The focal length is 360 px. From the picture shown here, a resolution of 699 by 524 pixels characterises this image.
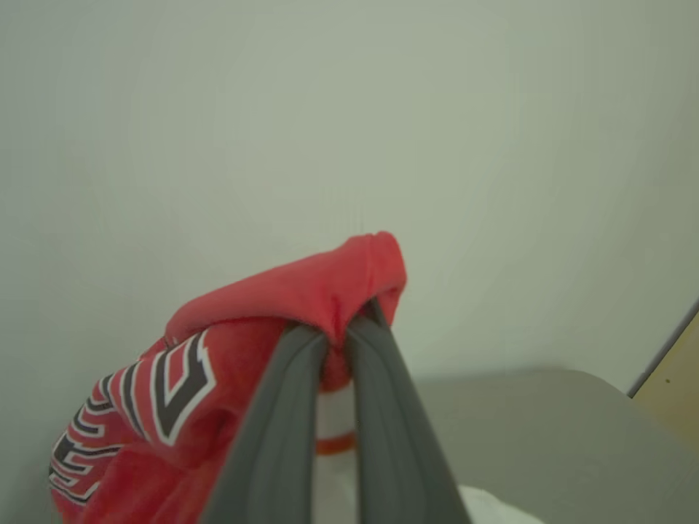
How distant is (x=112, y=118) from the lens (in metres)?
0.28

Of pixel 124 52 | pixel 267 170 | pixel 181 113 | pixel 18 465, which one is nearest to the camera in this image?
pixel 124 52

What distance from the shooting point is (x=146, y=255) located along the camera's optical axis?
35.5cm

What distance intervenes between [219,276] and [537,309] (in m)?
0.56

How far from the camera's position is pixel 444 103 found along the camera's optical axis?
0.40 meters

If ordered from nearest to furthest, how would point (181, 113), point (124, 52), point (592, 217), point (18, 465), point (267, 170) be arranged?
point (124, 52), point (181, 113), point (267, 170), point (18, 465), point (592, 217)

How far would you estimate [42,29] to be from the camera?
23.7 cm

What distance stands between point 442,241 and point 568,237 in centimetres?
24.4

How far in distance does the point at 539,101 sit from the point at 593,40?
8.9cm

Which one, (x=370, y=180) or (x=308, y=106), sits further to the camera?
(x=370, y=180)

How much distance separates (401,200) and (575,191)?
0.29 m

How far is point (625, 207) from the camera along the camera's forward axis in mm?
634

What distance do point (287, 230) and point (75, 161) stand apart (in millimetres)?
211

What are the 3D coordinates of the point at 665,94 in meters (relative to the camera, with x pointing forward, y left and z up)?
(0.528, -0.449, 0.238)

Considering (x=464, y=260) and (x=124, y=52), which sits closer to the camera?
(x=124, y=52)

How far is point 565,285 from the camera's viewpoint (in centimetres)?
67.8

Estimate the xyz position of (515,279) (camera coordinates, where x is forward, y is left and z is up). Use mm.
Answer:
(604, -266, -28)

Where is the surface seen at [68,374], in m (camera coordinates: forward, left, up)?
(0.388, 0.328, -0.132)

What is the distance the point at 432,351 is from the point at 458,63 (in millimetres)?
435

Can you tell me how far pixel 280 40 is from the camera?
12.09 inches

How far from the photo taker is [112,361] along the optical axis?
0.40m

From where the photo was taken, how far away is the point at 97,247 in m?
0.33

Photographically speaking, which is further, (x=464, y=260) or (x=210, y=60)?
(x=464, y=260)
